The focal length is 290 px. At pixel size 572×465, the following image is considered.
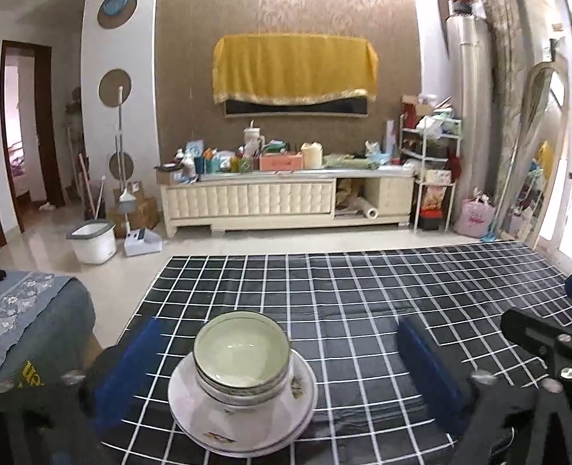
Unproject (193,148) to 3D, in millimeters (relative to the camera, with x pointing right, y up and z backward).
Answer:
(-664, 605, -1914)

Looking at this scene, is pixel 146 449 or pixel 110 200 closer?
pixel 146 449

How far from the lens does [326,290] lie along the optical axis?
0.578 m

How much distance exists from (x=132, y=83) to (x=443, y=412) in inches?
93.53

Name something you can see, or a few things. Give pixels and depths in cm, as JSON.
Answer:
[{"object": "desk", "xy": [365, 293], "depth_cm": 56.3}, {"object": "bowls", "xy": [242, 351], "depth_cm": 28.7}]

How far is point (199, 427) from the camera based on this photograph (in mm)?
257

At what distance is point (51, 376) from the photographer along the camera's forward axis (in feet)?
1.359

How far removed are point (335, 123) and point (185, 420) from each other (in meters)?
2.066

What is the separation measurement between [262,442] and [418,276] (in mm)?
516

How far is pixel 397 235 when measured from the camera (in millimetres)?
1872

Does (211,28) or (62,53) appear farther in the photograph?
(62,53)

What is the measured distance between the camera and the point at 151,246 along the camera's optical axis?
5.406ft

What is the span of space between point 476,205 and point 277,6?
2.057 m

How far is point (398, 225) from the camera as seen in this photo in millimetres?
2021

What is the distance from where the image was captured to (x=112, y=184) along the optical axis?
1914 mm

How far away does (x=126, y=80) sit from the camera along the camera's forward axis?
1.712m

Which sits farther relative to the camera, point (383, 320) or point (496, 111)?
point (496, 111)

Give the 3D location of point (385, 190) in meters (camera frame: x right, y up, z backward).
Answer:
(0.690, 0.291, -1.883)
